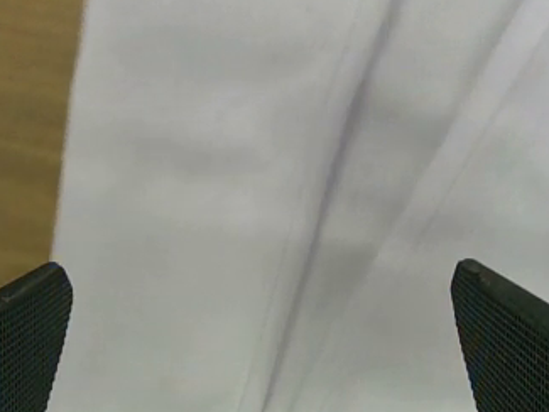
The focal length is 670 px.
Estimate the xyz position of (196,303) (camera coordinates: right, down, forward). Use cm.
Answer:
(-2.9, 3.6, 24.9)

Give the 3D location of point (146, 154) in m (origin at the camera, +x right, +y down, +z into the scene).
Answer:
(-0.047, -0.019, 0.243)

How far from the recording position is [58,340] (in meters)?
0.144

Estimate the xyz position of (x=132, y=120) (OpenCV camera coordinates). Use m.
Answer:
(-0.052, -0.031, 0.242)

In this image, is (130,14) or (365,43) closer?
(365,43)

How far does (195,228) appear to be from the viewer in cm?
24.3

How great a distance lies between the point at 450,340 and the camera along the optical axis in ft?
0.724

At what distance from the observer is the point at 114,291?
10.27 inches

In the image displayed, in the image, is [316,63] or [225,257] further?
[225,257]

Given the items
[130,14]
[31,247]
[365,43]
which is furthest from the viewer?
[31,247]

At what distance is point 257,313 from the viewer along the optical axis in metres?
0.242

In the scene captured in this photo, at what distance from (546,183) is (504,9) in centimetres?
5.4

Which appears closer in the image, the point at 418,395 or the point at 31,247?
the point at 418,395

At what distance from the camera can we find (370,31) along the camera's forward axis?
0.681ft

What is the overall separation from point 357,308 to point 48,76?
14.4 centimetres

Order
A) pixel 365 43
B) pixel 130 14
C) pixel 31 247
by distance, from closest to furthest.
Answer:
pixel 365 43 < pixel 130 14 < pixel 31 247

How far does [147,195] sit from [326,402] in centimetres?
10.0

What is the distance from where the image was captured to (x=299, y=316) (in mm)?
237

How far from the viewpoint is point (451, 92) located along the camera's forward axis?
8.00 inches

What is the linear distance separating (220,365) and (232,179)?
0.235ft

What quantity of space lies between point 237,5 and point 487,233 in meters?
0.110

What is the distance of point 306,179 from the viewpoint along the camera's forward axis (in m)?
0.225

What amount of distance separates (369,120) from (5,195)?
0.152m
